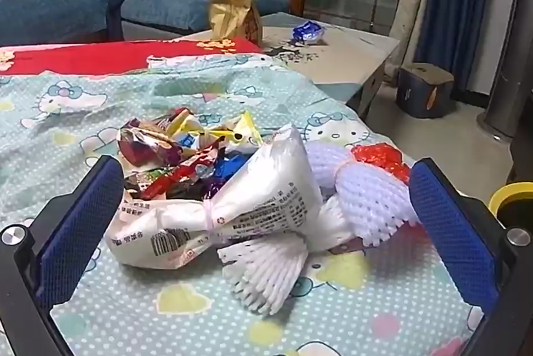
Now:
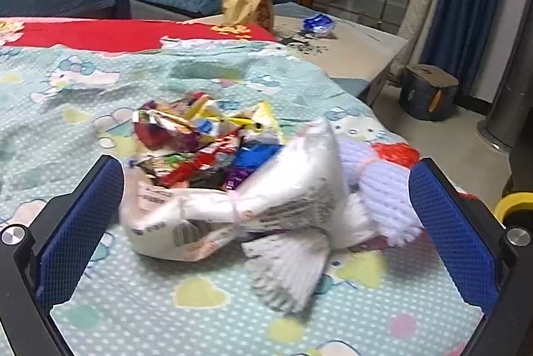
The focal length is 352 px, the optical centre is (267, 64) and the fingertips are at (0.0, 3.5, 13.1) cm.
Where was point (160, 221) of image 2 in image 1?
[137, 231]
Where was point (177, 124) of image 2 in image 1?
[158, 140]
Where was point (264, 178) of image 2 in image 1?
[235, 187]
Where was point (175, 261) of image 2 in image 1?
[156, 270]
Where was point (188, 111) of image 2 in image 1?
[169, 127]
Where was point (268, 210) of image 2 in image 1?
[239, 217]
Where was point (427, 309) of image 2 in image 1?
[411, 307]
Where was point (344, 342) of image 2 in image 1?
[323, 343]
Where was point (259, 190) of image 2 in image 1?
[230, 198]
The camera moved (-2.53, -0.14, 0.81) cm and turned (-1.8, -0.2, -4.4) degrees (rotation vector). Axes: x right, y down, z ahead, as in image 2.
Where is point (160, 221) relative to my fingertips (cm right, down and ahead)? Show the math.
Same point in image 1: (137, 231)
Lens distortion: too large to triangulate
Depth ≈ 19.4 cm
Right of the camera ≈ -6.6 cm
Down from the camera ≈ 9.7 cm
Offset = (right, down, depth) − fingertips = (-6.6, 9.7, 19.4) − (0.0, 3.5, 13.1) = (-6.6, 6.2, 6.3) cm
Would closing now pinch that exact spot? no
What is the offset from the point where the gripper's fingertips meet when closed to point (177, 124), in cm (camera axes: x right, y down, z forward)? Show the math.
Same point in image 1: (158, 140)
Lens distortion: too large to triangulate
Depth ≈ 32.6 cm
Right of the camera ≈ -8.7 cm
Down from the camera ≈ 5.8 cm
Offset = (right, down, depth) − fingertips = (-8.7, 5.8, 32.6) − (0.0, 3.5, 13.1) = (-8.7, 2.3, 19.5) cm
Would closing now pinch that exact spot? no
